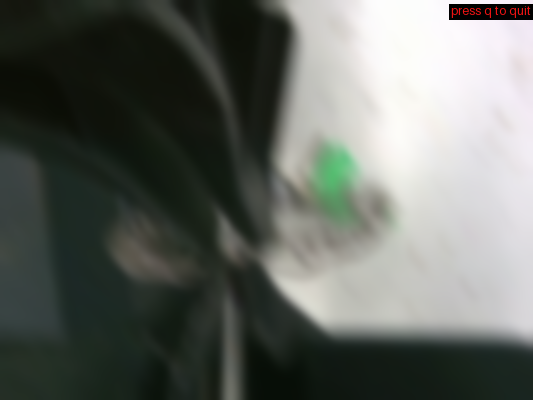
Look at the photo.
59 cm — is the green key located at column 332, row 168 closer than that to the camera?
yes

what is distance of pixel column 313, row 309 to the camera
33.1 cm

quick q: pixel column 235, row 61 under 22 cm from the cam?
yes

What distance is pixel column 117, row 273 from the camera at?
34.2 cm

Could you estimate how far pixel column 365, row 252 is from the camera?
32.2 cm

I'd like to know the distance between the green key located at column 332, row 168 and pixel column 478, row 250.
12.3 cm

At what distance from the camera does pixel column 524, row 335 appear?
31.9 cm

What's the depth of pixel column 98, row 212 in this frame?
33.6 cm

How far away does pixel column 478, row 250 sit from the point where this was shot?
31.3 cm

